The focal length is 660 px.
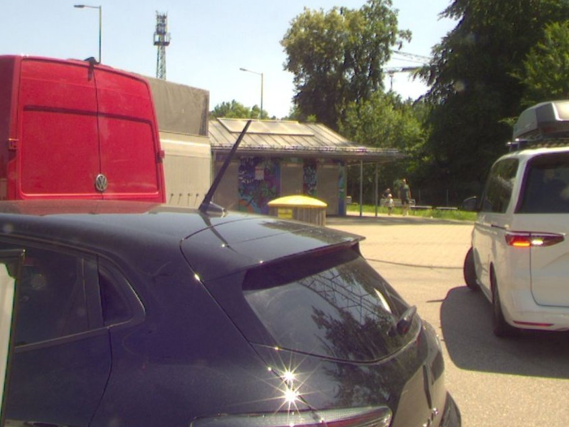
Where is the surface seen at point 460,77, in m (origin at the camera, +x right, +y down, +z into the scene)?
(14.35, -10.84, 56.11)

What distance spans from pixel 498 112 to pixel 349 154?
25.9 meters

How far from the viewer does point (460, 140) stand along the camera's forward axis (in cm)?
5303

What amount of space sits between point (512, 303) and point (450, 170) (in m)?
51.1

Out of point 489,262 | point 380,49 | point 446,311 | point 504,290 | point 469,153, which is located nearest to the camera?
point 504,290

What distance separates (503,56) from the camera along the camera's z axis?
53.9 m

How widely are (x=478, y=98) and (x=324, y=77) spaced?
61.1 ft

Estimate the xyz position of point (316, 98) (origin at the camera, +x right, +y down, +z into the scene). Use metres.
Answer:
(3.05, -10.93, 65.52)

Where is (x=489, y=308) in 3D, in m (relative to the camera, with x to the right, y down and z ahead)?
(2.54, 1.14, 8.72)

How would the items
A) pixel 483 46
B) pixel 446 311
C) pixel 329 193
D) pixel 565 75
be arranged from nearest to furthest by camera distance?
pixel 446 311
pixel 329 193
pixel 565 75
pixel 483 46

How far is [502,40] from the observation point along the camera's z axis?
5390cm

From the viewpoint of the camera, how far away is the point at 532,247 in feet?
20.1

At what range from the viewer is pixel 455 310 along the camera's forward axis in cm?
862

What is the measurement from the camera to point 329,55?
6250cm

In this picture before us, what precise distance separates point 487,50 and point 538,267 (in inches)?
1987

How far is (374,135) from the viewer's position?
49.7 metres

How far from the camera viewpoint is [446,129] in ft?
177

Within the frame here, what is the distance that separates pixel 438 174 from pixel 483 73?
1047 centimetres

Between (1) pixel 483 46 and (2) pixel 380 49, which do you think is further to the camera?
(2) pixel 380 49

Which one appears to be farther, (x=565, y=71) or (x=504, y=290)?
(x=565, y=71)

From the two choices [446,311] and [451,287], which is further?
[451,287]

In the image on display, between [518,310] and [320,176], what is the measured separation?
24640 mm

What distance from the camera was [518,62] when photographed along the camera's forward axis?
55.0m
